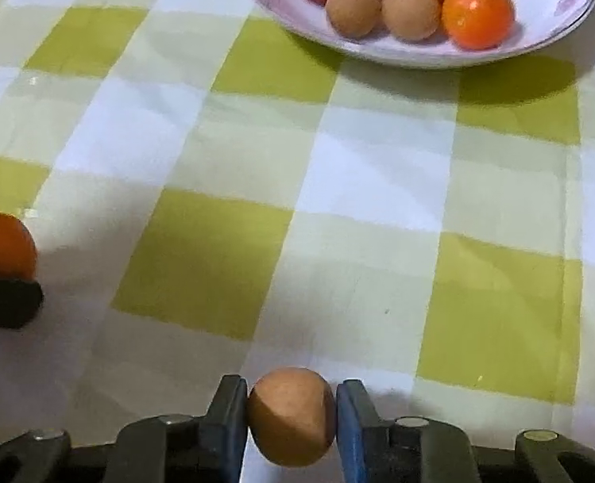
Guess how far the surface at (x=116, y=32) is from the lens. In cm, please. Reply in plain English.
About 30.0cm.
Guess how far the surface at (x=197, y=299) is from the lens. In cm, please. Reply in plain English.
Its depth is about 21.4cm.
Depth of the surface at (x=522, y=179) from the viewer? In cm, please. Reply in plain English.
Roughly 22.9cm.
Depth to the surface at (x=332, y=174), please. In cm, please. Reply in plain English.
Close to 23.9cm.
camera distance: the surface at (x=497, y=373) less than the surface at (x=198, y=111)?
yes
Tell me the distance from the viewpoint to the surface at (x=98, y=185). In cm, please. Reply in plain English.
Approximately 24.5cm.
